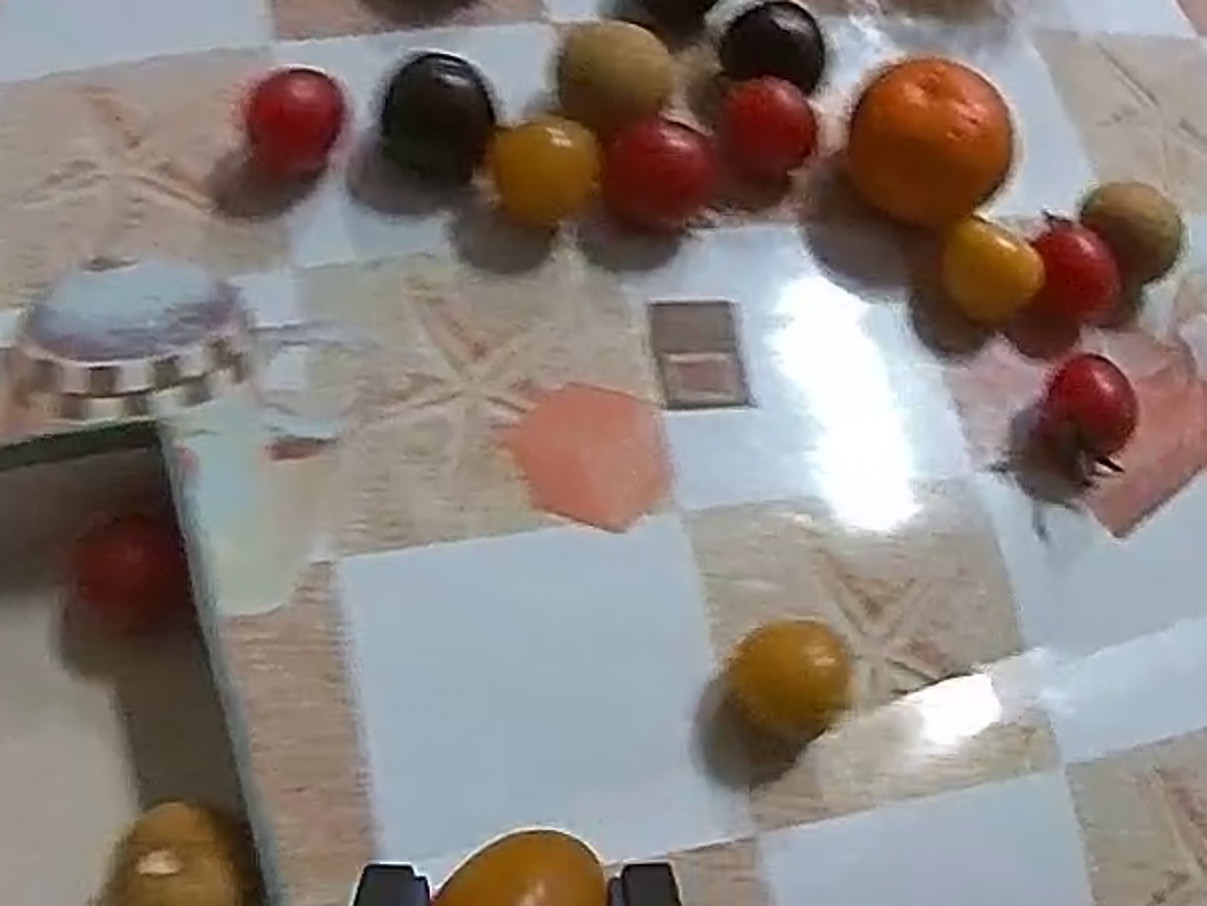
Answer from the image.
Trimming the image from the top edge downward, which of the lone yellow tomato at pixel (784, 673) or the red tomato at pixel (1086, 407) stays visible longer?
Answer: The lone yellow tomato.
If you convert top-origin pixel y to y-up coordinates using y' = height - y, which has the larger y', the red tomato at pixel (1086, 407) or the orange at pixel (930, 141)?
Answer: The orange.
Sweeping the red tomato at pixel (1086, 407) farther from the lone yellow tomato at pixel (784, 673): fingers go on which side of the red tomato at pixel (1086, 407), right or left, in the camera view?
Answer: Left.
